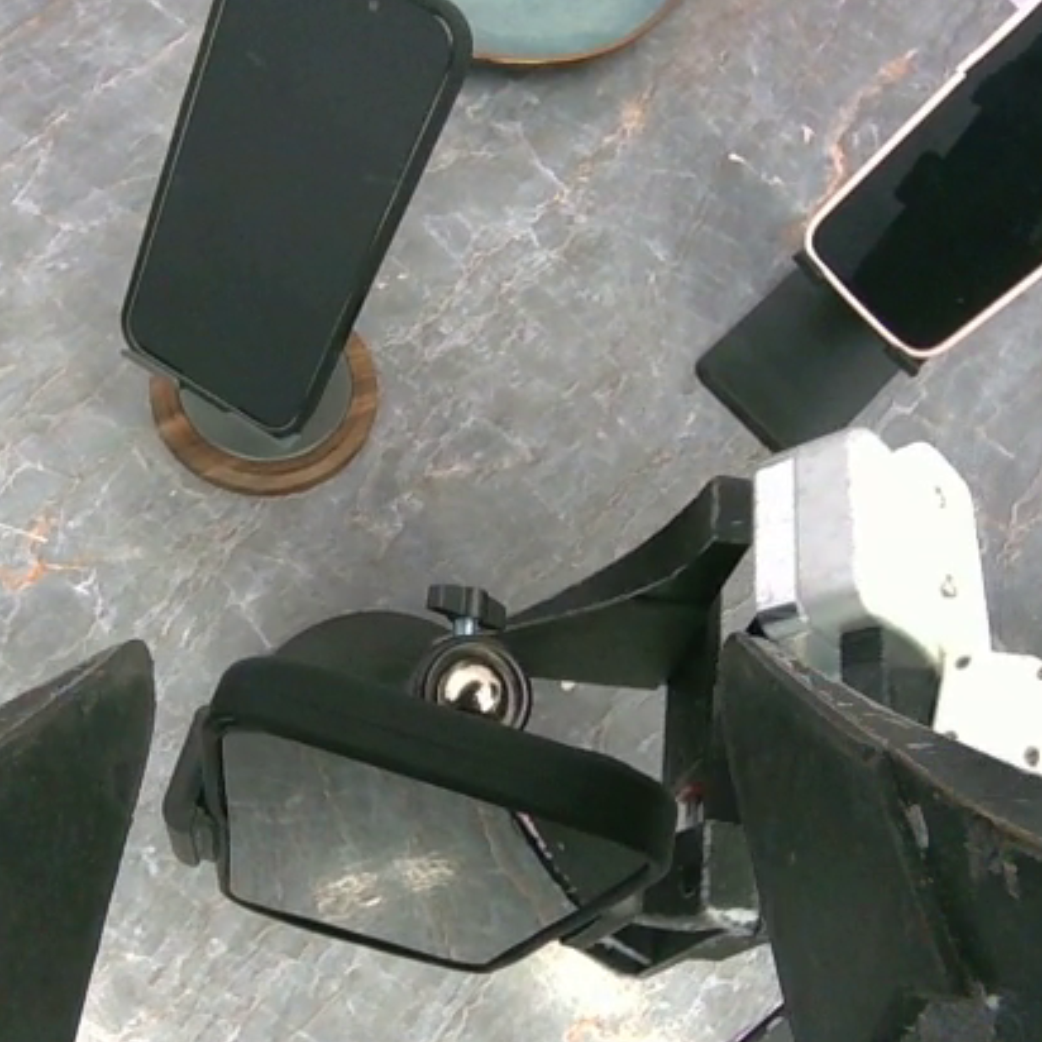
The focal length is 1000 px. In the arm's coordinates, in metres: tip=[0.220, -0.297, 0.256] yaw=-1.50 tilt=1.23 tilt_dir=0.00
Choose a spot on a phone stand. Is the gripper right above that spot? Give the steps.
Phone stand: pixel (800, 362)
Spot straight below the gripper: (325, 804)
Gap right in the picture ≈ 0.213 m
Gap up in the picture ≈ 0.200 m
Picture right, in the arm's axes = (cos(yaw), sin(yaw)) = (cos(-1.50), sin(-1.50)) = (0.071, -0.997)
Picture up, in the arm's axes = (-sin(yaw), cos(yaw)) = (0.997, 0.071)
Move = gap right · picture right + gap up · picture up = 0.213 · (0.071, -0.997) + 0.200 · (0.997, 0.071) = (0.215, -0.198) m
New position = tip + move = (0.220, -0.297) + (0.215, -0.198) = (0.435, -0.495) m
Length of the move = √(0.215² + (-0.198)²) = 0.292 m
Lined up (within 0.02 m)? 0.292 ≥ 0.02, so no
